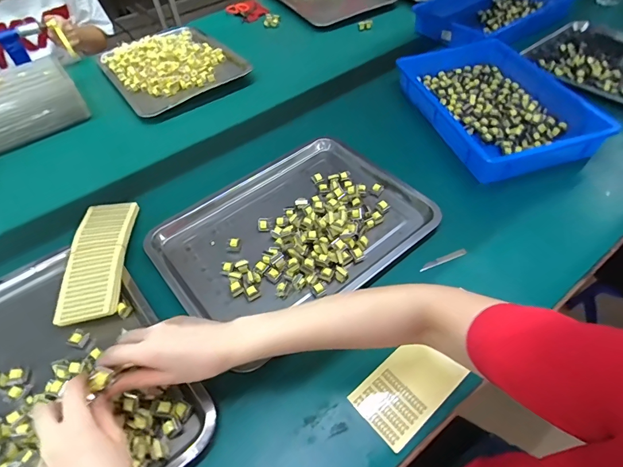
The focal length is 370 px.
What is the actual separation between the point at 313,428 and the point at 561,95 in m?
0.708

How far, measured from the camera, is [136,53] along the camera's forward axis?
0.953 m

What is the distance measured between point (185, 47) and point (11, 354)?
772 millimetres

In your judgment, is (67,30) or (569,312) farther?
(569,312)

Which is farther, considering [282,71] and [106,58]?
[282,71]

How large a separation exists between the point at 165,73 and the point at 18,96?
294 millimetres

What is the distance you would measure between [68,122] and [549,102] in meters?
0.994

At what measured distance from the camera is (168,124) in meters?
1.101

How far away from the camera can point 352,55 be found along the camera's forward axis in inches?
41.35

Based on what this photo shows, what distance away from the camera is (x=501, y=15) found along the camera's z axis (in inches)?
37.26

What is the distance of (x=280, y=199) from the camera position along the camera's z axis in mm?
648

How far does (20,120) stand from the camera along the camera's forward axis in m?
0.755

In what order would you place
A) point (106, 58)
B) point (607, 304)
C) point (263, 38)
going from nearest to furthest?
point (106, 58) → point (263, 38) → point (607, 304)

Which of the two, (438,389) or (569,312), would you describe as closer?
(438,389)

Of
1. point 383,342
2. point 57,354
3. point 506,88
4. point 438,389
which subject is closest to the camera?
point 383,342

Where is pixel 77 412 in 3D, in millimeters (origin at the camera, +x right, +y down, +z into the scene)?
(-202, 154, 323)

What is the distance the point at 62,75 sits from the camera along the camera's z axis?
0.788 m

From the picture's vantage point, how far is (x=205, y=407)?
1.380 feet

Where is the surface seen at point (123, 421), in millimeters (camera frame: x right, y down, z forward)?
(-203, 203, 405)

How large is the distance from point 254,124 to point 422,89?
588 millimetres

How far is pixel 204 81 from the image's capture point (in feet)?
2.874

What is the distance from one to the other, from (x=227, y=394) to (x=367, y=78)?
910 mm

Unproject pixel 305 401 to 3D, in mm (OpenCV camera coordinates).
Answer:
(-7, 195, 434)
